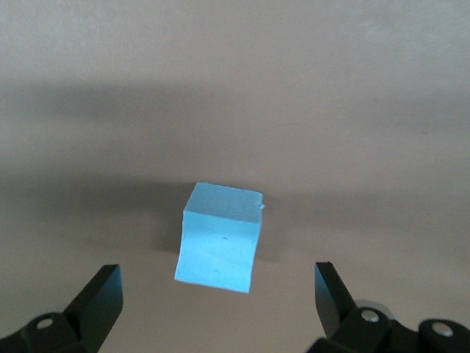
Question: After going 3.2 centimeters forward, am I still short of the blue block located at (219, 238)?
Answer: yes

